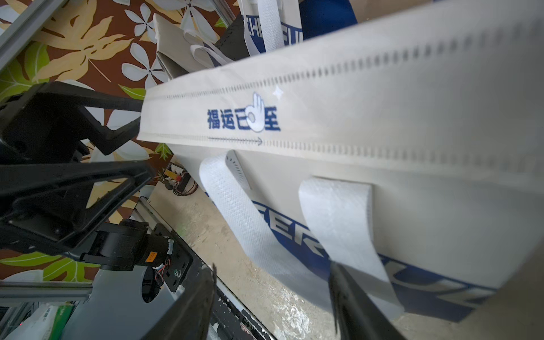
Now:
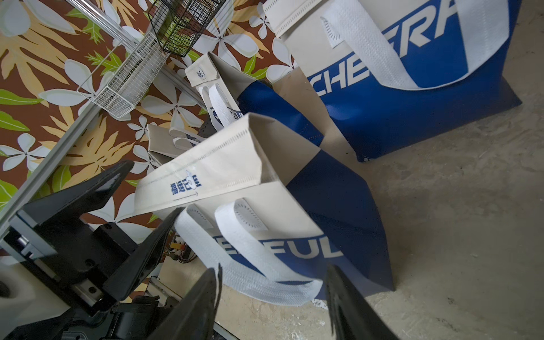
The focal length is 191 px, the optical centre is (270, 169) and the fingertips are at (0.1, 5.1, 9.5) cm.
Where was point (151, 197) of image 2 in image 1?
[168, 120]
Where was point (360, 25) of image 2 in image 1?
out of view
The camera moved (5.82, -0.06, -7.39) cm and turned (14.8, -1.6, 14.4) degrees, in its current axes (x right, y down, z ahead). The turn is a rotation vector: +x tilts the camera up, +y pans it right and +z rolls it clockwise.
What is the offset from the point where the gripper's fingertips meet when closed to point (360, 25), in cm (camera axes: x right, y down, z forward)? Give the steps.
Same point in image 1: out of view, so can't triangulate
Depth by eye ≈ 17.4 cm
Right of the camera ≈ 8.2 cm
Down from the camera ≈ -12.2 cm
From the fingertips = (right, down, depth) − fingertips = (8.2, -12.2, 17.4) − (0.1, 5.1, 9.5) = (8.1, -17.3, 7.9) cm
Between the fingers? no
